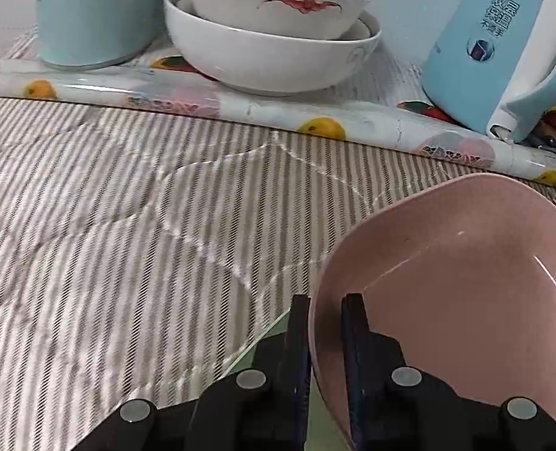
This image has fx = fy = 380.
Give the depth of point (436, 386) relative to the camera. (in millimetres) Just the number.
70
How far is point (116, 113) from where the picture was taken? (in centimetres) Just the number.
27.9
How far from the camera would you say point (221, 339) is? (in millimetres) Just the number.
195
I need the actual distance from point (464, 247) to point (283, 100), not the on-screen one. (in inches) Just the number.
7.6
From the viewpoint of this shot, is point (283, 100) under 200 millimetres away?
no
